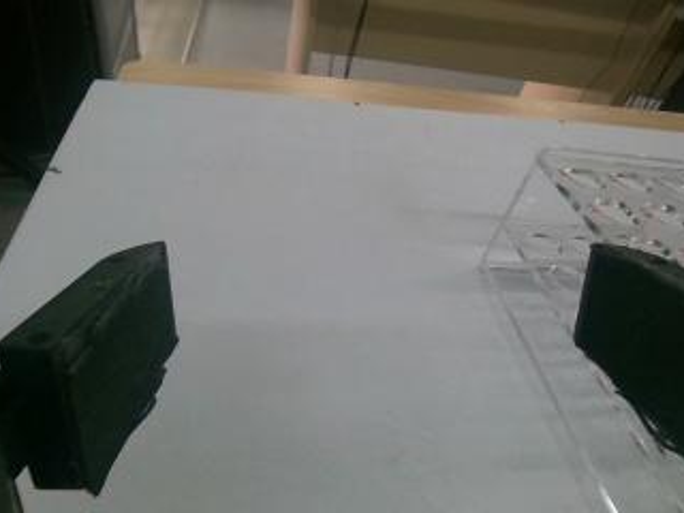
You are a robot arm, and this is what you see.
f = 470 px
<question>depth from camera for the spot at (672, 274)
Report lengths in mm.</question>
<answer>82 mm</answer>
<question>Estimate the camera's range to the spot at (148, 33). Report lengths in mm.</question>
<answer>2244 mm</answer>
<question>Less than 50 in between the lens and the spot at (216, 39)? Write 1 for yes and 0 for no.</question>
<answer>0</answer>
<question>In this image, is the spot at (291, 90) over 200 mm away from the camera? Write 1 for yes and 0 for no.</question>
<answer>1</answer>
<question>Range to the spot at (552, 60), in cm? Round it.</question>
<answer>158 cm</answer>
